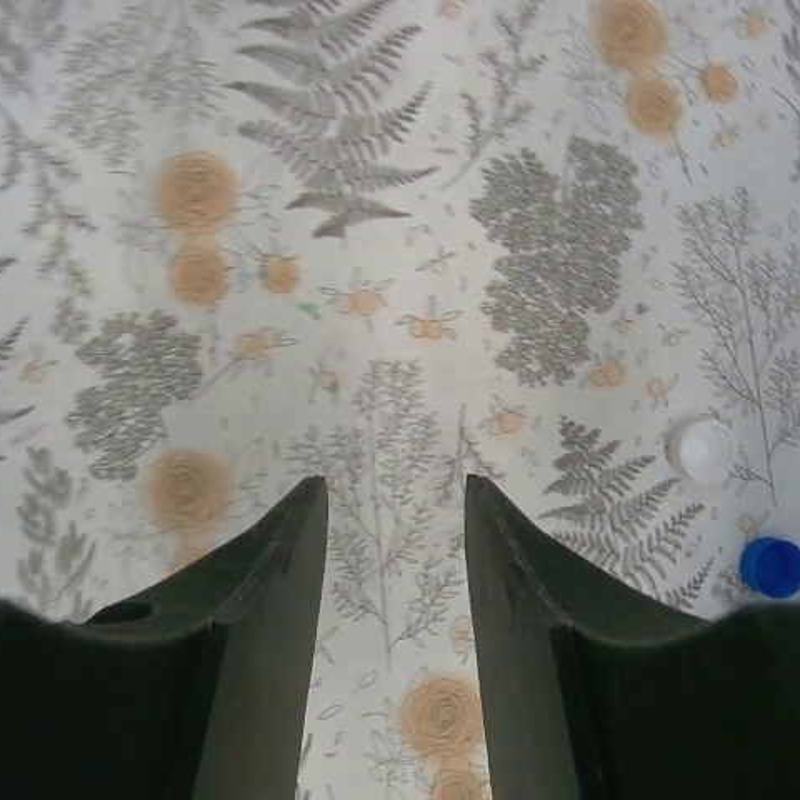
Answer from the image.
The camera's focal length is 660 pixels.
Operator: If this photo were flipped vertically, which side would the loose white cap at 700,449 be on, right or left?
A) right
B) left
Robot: A
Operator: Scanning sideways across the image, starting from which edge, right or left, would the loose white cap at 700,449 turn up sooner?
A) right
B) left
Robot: A
